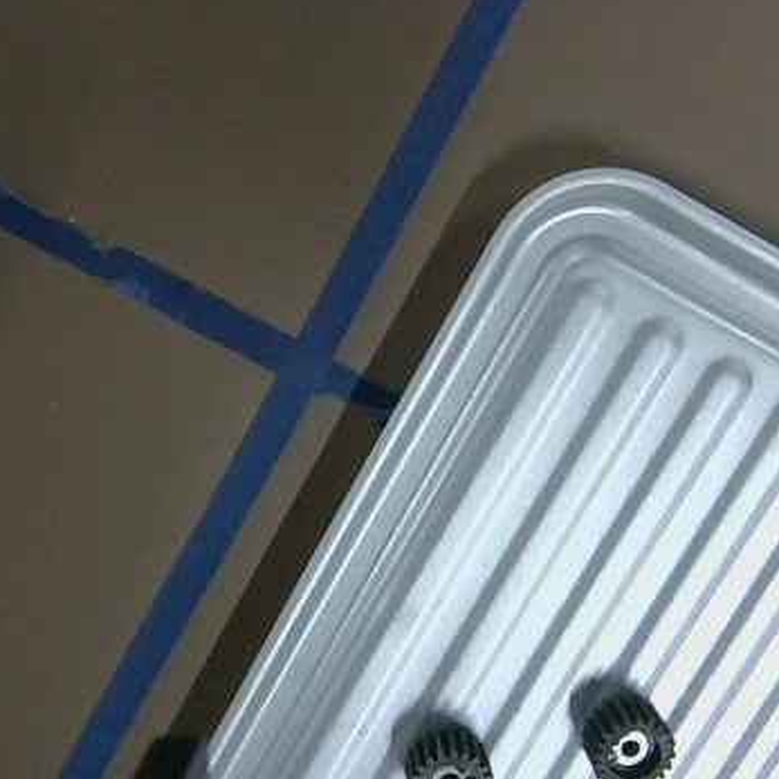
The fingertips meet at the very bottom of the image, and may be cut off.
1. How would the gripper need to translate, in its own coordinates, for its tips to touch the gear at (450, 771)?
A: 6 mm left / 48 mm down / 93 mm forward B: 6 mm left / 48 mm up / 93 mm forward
A
